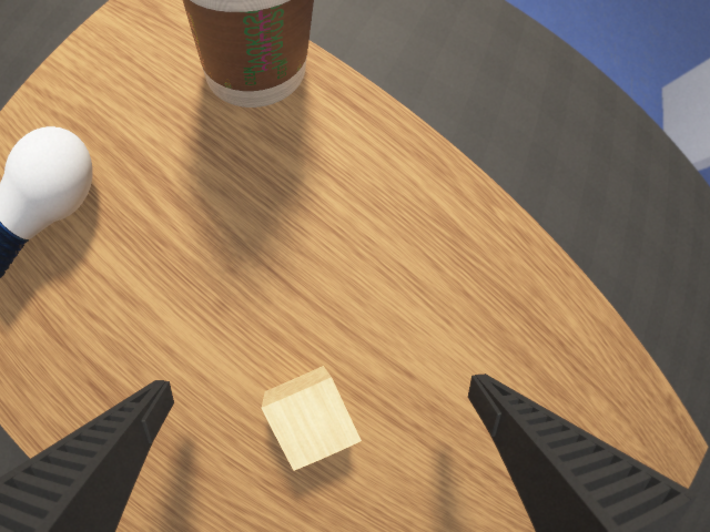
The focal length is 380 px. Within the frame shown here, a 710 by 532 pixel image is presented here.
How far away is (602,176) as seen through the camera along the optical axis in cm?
20.6

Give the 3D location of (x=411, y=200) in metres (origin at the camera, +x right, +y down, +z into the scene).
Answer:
(0.027, -0.031, 0.176)

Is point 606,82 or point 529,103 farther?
point 606,82

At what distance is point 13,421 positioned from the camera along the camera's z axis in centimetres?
12.5

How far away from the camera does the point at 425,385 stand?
0.548ft

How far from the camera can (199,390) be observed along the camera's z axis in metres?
0.148

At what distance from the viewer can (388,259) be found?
17.0cm

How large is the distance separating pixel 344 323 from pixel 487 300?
71mm

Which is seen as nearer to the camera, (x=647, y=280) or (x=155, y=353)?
(x=155, y=353)

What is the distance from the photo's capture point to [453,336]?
172mm

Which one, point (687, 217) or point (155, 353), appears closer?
point (155, 353)

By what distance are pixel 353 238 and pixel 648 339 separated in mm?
214

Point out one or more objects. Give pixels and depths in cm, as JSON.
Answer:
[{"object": "cube", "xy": [308, 418], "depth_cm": 12.9}, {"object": "bulb", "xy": [31, 196], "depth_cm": 10.8}]

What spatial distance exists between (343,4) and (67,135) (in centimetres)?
16.5

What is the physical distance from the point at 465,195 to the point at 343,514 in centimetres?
16.6

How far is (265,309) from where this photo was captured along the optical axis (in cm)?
15.8

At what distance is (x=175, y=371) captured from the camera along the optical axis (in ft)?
0.482

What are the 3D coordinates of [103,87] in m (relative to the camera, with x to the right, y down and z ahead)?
(-0.131, -0.096, 0.153)
